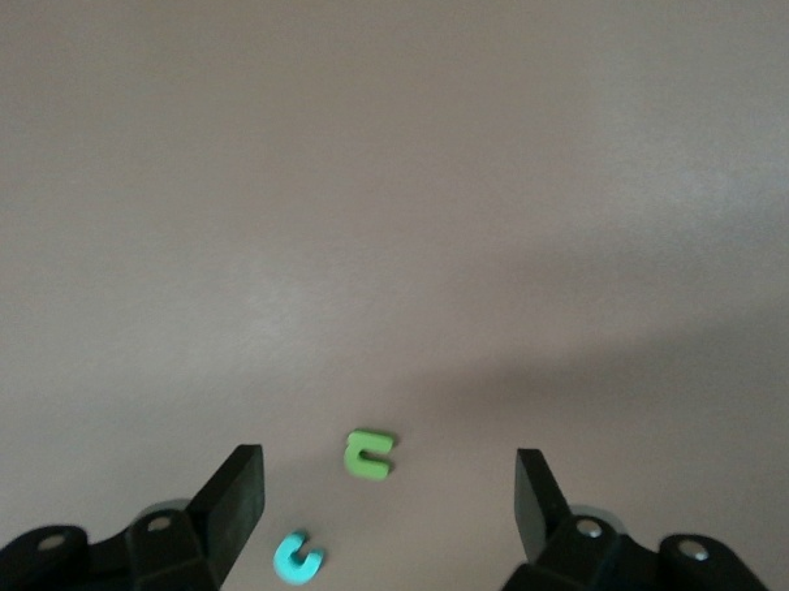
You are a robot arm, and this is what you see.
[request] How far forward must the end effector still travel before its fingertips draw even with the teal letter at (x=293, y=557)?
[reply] 10.8 cm.
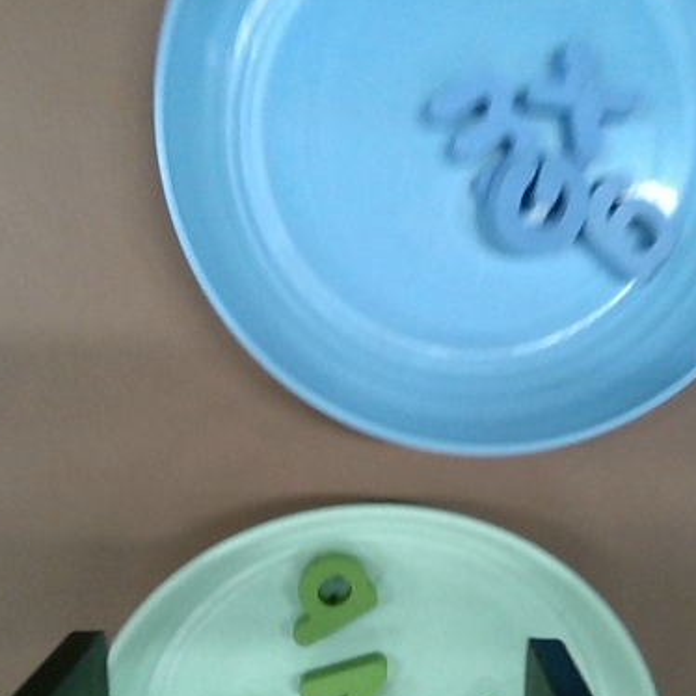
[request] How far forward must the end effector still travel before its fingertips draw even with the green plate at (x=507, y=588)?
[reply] 7.1 cm.
